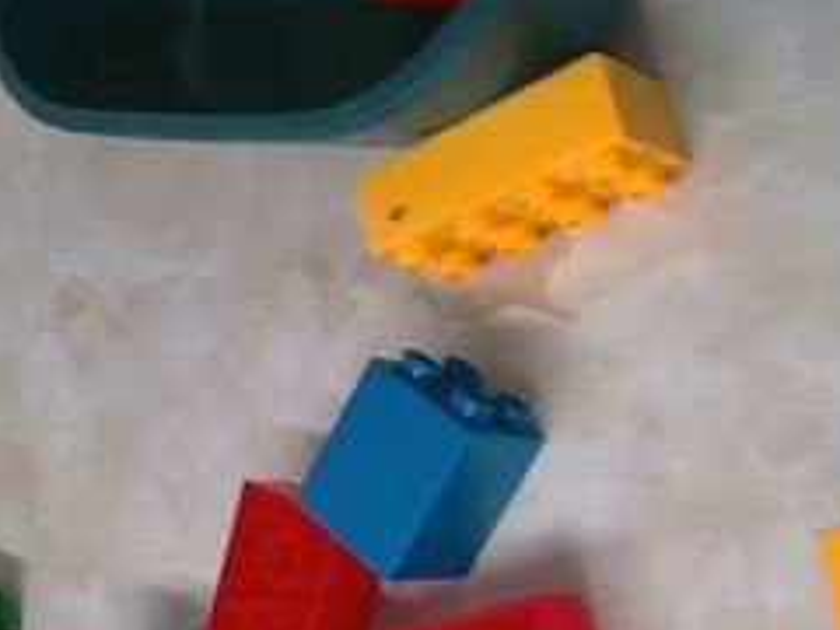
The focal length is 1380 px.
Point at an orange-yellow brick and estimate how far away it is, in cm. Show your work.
Position in the image: (579, 141)
Opposite edges: (367, 234), (670, 105)
Size in pixels = √((670 − 367)² + (234 − 105)²) = 329 px
Real size ≈ 6.9 cm
Depth = focal length × real size ÷ size in pixels = 1380 × 6.9 ÷ 329 = 28.9 cm
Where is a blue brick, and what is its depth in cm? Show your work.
Position in the image: (425, 463)
Opposite edges: (340, 423), (501, 515)
Size in pixels = √((501 − 340)² + (515 − 423)²) = 185 px
Real size ≈ 4.2 cm
Depth = focal length × real size ÷ size in pixels = 1380 × 4.2 ÷ 185 = 31.3 cm
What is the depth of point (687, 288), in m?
0.289
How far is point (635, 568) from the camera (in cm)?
29.2
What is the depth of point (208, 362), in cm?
37.8
